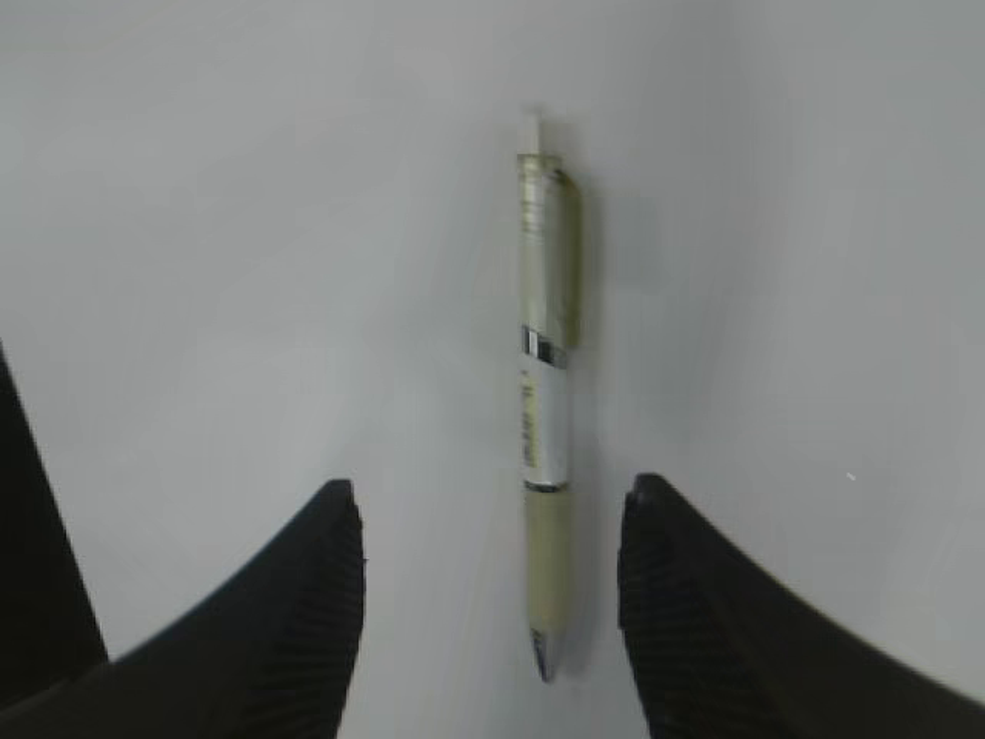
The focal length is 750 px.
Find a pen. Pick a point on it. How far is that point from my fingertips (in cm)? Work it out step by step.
Where the fingertips would meet: pixel (488, 497), depth ≈ 12.1 cm
Pen: pixel (548, 193), depth ≈ 19.1 cm
Ahead = object depth - fingertip depth = 19.1 - 12.1 = 7.0 cm
Right of the fingertips ≈ 1.5 cm
Down from the fingertips ≈ -6.3 cm
Distance = sqrt(ahead^2 + right^2 + down^2) = sqrt(7.0^2 + 1.5^2 + (-6.3)^2) = 9.5 cm
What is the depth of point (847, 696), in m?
0.064
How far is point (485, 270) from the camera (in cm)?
20.2
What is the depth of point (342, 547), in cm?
10.2
